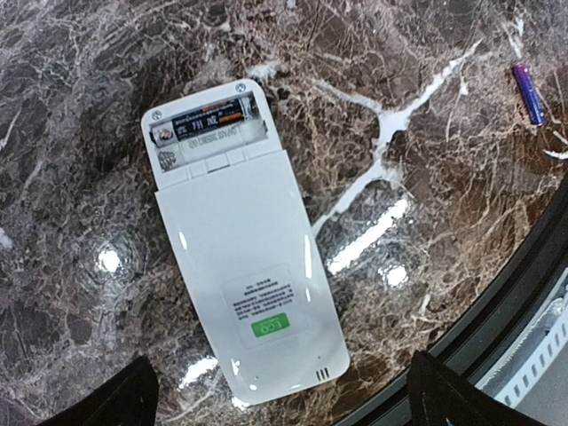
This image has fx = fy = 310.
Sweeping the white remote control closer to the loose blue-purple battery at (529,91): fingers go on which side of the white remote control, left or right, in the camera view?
left
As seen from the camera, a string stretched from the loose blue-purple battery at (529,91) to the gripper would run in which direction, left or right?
left
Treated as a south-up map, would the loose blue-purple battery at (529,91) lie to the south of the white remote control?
yes
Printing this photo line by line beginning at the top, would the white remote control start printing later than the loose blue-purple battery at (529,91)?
yes
